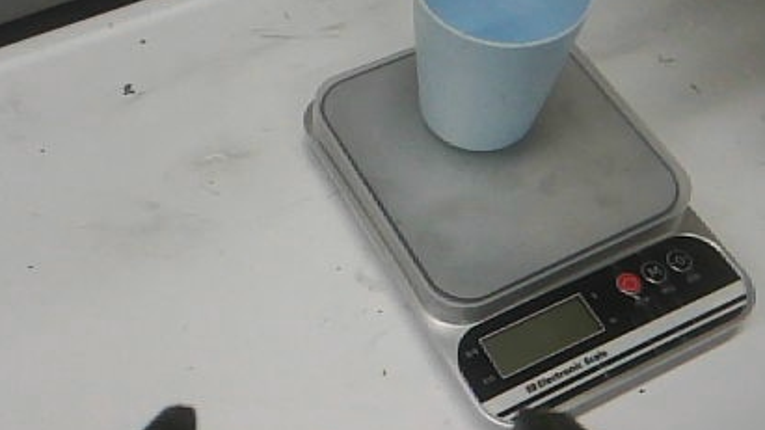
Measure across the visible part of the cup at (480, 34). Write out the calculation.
Real size ≈ 6.6 cm
Opposite edges: (416, 34), (576, 34)
Apparent size = 576 - 416 = 160 px
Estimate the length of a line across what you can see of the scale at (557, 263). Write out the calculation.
Real size ≈ 14.5 cm
Opposite edges: (402, 286), (649, 133)
Apparent size = √((649 - 402)² + (286 - 133)²) = 291 px
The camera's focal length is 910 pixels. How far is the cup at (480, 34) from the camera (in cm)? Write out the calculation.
Distance from the camera = focal length × real size / apparent size = 910 × 6.6 / 160 = 37.5 cm
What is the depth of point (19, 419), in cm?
39.7
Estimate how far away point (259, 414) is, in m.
0.401
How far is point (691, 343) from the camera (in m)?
0.408
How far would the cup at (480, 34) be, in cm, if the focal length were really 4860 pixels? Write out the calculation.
Distance from the camera = focal length × real size / apparent size = 4860 × 6.6 / 160 = 200.5 cm
